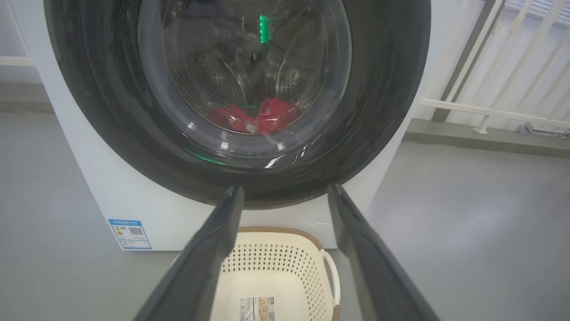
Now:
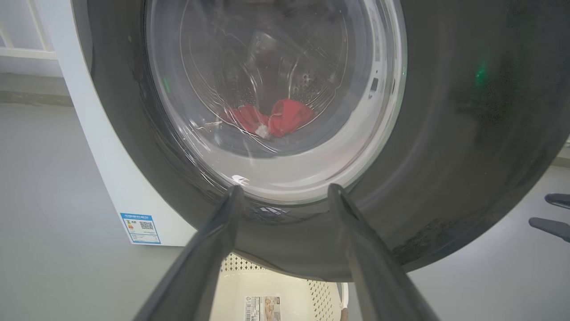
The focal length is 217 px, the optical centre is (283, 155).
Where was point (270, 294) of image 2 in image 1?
[264, 294]
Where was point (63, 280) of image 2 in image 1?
[54, 290]
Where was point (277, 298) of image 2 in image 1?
[271, 298]
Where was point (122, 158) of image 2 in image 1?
[107, 164]
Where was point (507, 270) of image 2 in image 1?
[499, 259]
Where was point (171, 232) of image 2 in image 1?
[162, 237]
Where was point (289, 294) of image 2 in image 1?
[283, 293]
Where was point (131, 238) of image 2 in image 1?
[121, 244]
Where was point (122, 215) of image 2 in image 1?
[110, 221]
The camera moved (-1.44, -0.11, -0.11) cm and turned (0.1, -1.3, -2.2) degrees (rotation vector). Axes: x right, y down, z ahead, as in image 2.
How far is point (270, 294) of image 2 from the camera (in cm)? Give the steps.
Same point in image 1: (264, 294)
Lens distortion: small
With the camera's turn undone = (264, 294) rotated by (-0.1, 1.3, 2.2) degrees = (264, 294)
Parallax in x = 264 - 270 = -6 px, too small to triangulate
Depth by eye ≈ 50.4 cm
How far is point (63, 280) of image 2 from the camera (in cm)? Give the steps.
Same point in image 1: (54, 290)
Lens distortion: too large to triangulate
Depth by eye ≈ 47.0 cm
